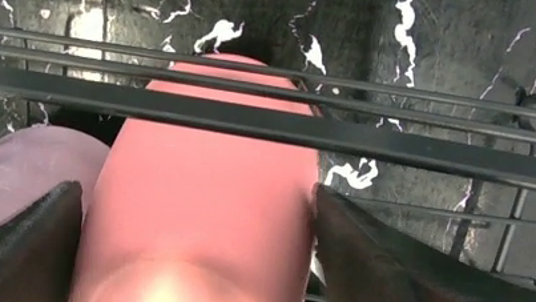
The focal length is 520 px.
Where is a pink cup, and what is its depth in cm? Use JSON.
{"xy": [192, 266], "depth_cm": 10.9}
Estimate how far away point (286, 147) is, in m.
0.141
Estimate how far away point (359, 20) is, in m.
0.221
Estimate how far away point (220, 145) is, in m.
0.134
